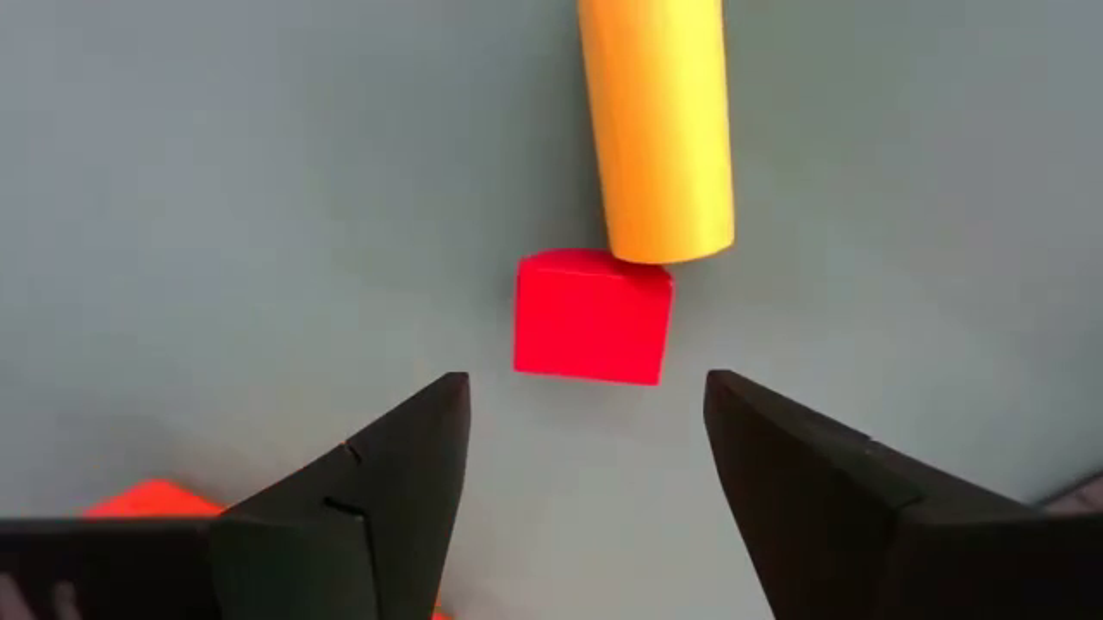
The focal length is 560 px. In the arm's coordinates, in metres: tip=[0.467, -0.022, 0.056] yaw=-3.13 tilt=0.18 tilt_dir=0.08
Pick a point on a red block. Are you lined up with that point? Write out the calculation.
Red block: at (595, 300)
Going straight down, the gripper lands at: (615, 331)
Error right in the image ≈ -0.005 m
Error up in the image ≈ 0.008 m
Image right, in the arm's axes = (cos(yaw), sin(yaw)) = (cos(-3.13), sin(-3.13)) = (-1.000, -0.012)
Image up, in the arm's axes = (-sin(yaw), cos(yaw)) = (0.012, -1.000)
Move = error right × image right + error up × image up = -0.005 × (-1.000, -0.012) + 0.008 × (0.012, -1.000) = (0.005, -0.008) m
Target = tip + move = (0.467, -0.022) + (0.005, -0.008) = (0.472, -0.030) m
Distance to move = √(0.005² + (-0.008)²) = 0.009 m
Lined up (within 0.02 m)? 0.009 < 0.02, so yes
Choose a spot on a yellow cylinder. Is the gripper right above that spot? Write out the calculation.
Yellow cylinder: at (652, 40)
Going straight down, the gripper lands at: (615, 331)
Error right in the image ≈ 0.005 m
Error up in the image ≈ 0.067 m
Image right, in the arm's axes = (cos(yaw), sin(yaw)) = (cos(-3.13), sin(-3.13)) = (-1.000, -0.012)
Image up, in the arm's axes = (-sin(yaw), cos(yaw)) = (0.012, -1.000)
Move = error right × image right + error up × image up = 0.005 × (-1.000, -0.012) + 0.067 × (0.012, -1.000) = (-0.004, -0.067) m
Target = tip + move = (0.467, -0.022) + (-0.004, -0.067) = (0.463, -0.089) m
Distance to move = √((-0.004)² + (-0.067)²) = 0.067 m
Lined up (within 0.02 m)? 0.067 ≥ 0.02, so no
